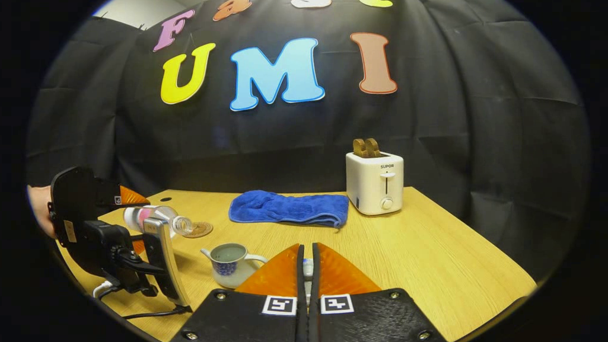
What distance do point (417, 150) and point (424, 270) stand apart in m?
0.51

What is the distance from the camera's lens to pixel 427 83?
20.60 inches

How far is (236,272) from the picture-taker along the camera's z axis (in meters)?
0.21

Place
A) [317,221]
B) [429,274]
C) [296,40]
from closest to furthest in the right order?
[429,274]
[317,221]
[296,40]

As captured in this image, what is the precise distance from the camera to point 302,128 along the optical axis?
2.044ft

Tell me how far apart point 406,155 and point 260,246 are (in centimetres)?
57.0

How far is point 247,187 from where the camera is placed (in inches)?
27.65

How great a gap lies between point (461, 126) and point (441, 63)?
1.018 feet

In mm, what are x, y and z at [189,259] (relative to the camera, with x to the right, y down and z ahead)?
(-224, 198, 282)

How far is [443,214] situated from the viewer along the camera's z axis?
14.24 inches

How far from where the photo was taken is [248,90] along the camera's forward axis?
610mm

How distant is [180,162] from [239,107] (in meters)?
0.39

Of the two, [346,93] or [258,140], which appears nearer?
[346,93]

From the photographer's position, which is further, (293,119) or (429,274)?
(293,119)

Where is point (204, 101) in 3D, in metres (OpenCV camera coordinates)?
(-0.401, -0.310, 0.634)

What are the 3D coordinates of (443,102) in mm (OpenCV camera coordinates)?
(526, -286, 522)

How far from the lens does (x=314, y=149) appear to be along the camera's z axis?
25.05 inches

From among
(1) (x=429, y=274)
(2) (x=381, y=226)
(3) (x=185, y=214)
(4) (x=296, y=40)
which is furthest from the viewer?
(4) (x=296, y=40)

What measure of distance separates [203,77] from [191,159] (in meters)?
0.39

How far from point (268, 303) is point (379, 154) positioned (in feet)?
1.60

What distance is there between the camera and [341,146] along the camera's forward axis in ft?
2.05

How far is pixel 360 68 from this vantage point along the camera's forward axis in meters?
0.56

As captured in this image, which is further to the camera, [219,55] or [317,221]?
[219,55]
